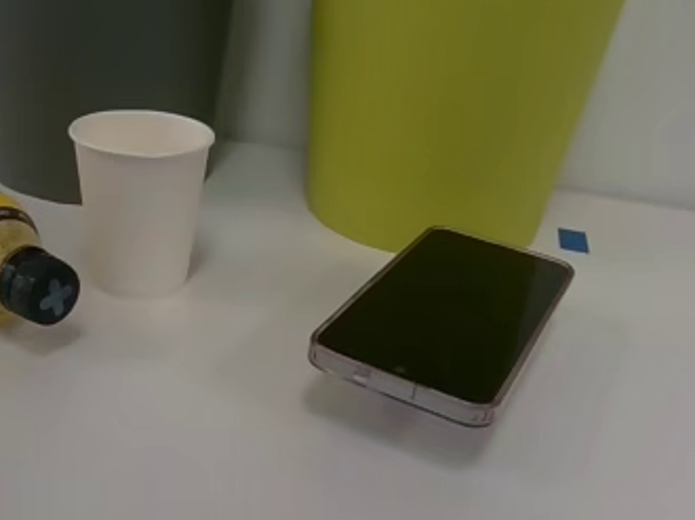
Point to the light green bin.
Answer:
(470, 22)
For a 0.02 metres opening, is the white paper cup @ (144, 198) narrow enough?
Answer:
nope
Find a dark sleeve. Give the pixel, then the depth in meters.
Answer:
I can't see the dark sleeve here.
Where in the image do you see the dark phone, and how far from the camera (in meters)?
Answer:
(447, 325), 0.357 metres
